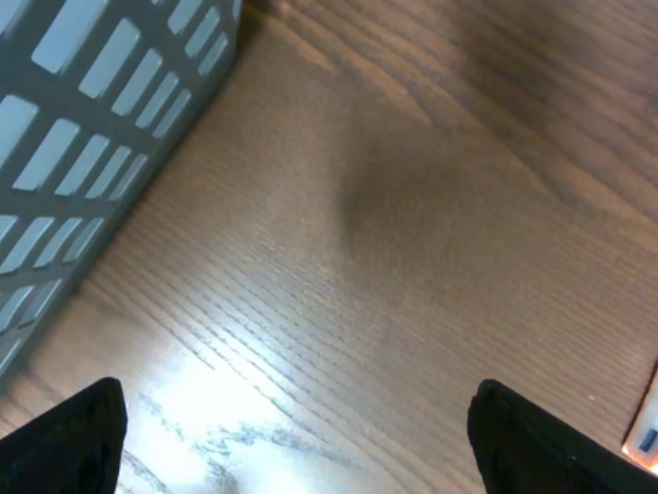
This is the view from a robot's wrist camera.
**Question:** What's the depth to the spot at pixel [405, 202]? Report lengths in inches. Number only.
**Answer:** 10.0

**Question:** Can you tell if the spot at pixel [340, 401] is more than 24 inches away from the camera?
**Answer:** no

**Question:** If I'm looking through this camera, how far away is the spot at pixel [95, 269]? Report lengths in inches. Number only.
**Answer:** 10.0

